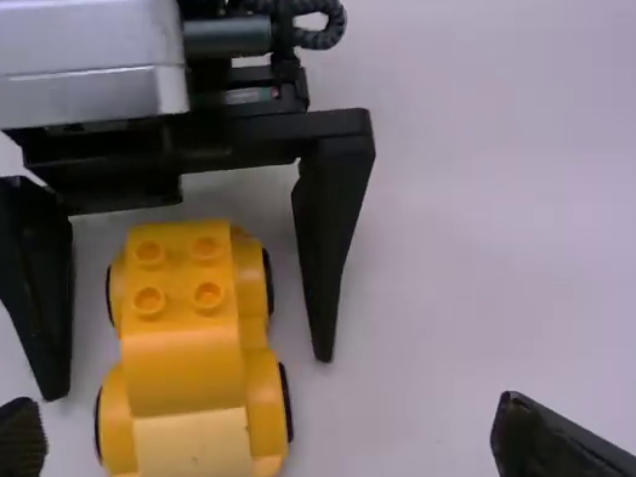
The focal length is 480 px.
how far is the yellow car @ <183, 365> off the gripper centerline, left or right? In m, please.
0.023m to the left
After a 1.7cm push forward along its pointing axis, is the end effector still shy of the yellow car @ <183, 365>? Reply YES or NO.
YES
